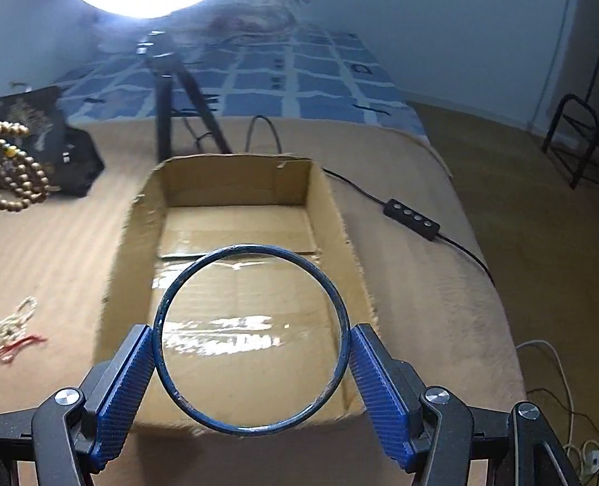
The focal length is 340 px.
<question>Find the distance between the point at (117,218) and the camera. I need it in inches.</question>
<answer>13.6 in</answer>
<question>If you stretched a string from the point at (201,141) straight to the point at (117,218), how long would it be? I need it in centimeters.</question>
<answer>18.6 cm</answer>
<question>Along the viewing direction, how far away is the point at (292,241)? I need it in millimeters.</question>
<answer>337 mm</answer>
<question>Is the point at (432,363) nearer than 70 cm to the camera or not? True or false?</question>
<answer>True</answer>
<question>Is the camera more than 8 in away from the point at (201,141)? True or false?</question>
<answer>True</answer>
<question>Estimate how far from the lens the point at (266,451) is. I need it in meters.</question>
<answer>0.204 m</answer>
